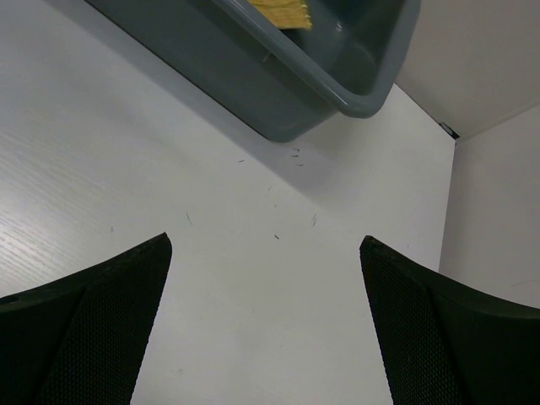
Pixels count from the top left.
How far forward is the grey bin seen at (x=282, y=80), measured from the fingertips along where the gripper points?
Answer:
8.3 in
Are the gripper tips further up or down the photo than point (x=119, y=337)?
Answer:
up
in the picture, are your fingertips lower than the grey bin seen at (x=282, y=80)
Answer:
yes
